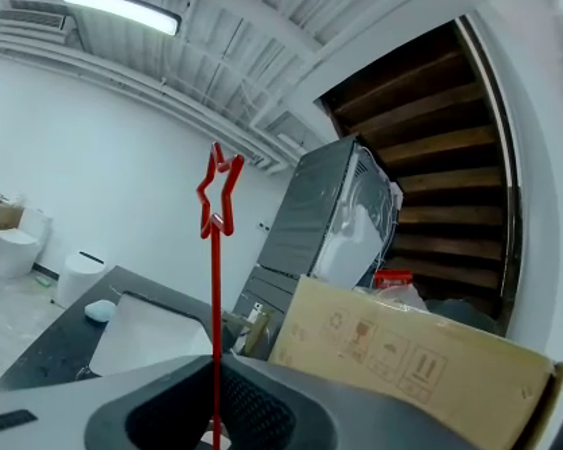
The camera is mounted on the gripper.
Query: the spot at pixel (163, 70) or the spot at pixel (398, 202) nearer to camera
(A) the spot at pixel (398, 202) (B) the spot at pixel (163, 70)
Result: (A)
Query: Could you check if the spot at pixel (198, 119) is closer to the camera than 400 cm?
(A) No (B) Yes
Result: (B)
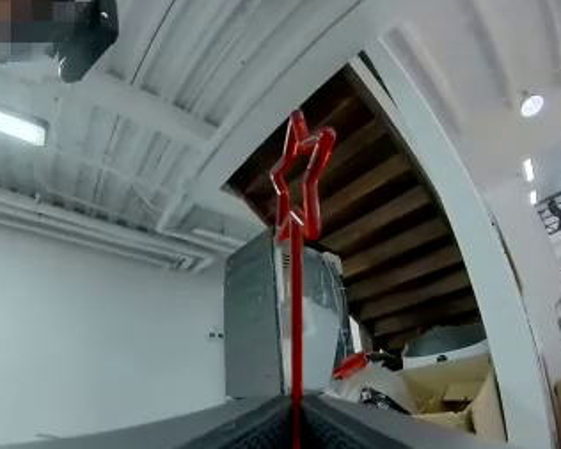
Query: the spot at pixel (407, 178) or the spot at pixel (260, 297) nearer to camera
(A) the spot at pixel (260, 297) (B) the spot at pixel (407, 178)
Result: (A)
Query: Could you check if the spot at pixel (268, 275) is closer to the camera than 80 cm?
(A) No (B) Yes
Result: (A)
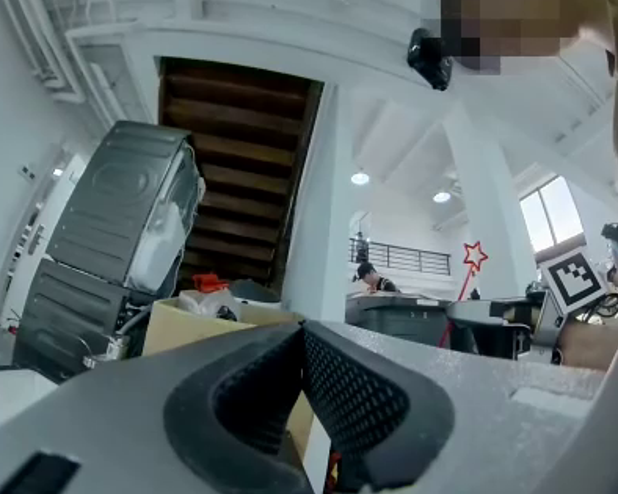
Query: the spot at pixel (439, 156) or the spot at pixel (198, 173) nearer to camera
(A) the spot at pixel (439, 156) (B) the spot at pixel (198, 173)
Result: (B)
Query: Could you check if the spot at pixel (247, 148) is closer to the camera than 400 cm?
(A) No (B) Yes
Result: (B)
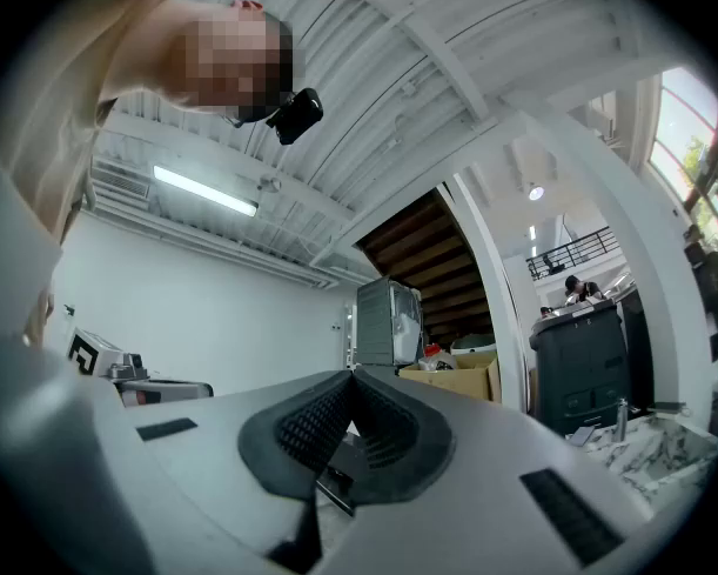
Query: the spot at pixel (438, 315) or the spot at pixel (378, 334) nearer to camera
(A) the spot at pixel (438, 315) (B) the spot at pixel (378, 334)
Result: (B)
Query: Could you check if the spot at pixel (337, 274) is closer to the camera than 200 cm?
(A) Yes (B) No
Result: (B)
